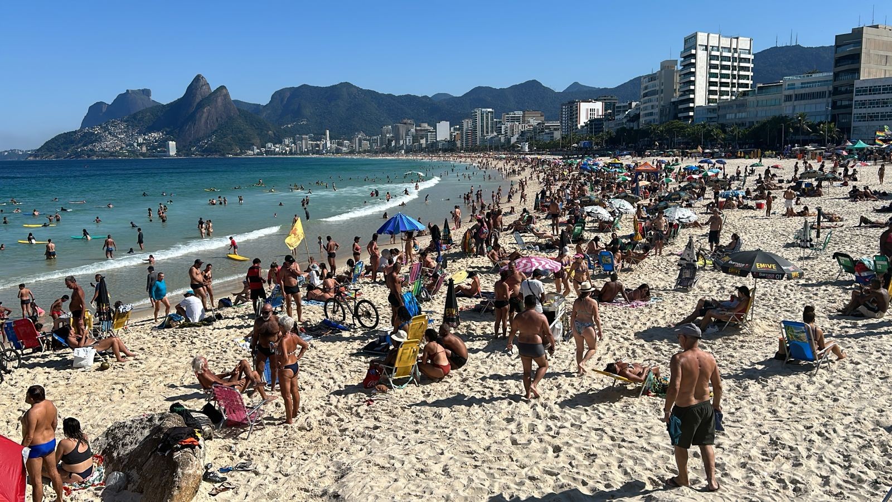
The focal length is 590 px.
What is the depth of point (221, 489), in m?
5.102
